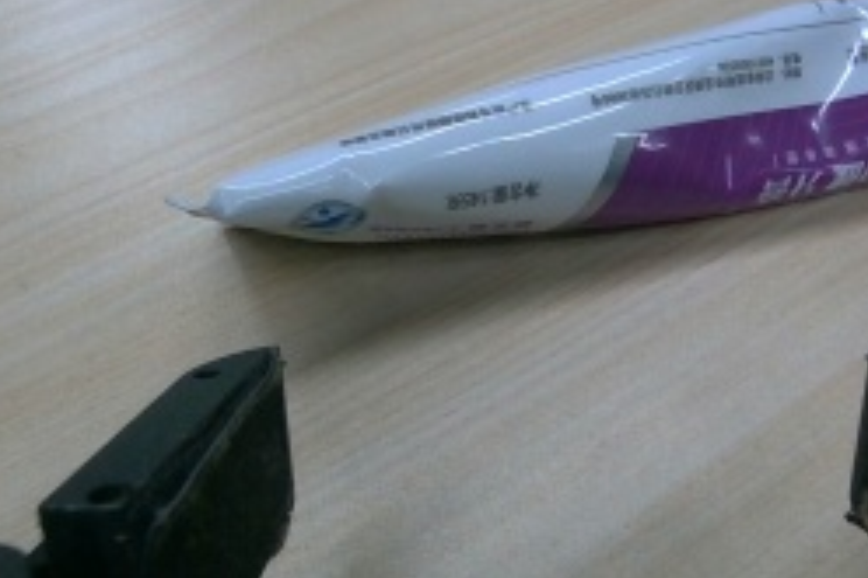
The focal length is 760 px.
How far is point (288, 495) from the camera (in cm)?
9.6
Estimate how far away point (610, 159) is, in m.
0.137
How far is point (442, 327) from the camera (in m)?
0.144
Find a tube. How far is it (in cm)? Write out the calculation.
Location: (701, 141)
Opposite edges: (665, 44), (708, 214)
Apparent size = sqrt((708 - 665)^2 + (214 - 44)^2) = 175 px
Actual size ≈ 3.3 cm
Depth = focal length * actual size / apparent size = 760 * 3.3 / 175 = 14.3 cm
